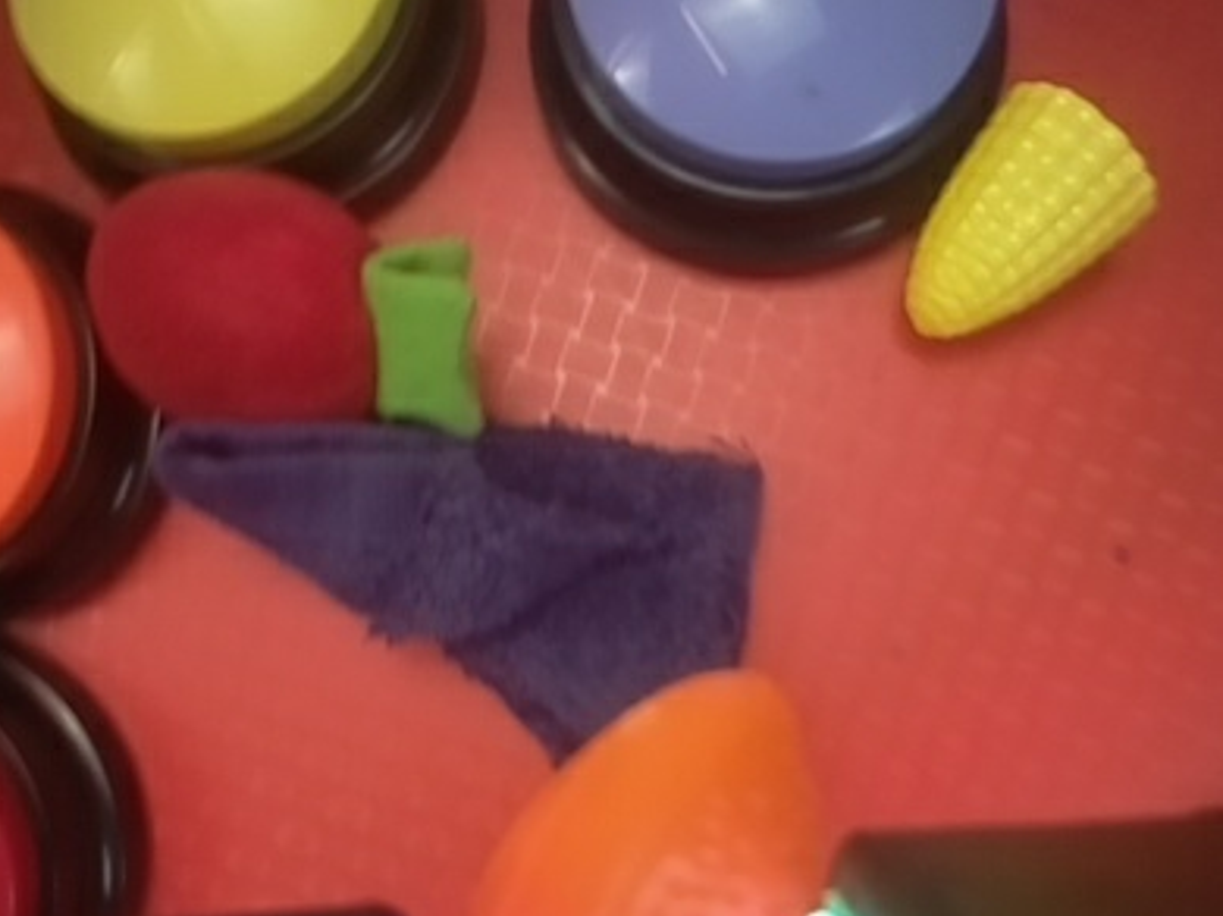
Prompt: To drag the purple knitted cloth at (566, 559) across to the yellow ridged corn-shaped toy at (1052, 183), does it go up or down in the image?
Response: Up

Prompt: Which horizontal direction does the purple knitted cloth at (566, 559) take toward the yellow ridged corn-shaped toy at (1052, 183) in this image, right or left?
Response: Right

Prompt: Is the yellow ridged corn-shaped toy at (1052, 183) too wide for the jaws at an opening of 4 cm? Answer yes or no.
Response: No

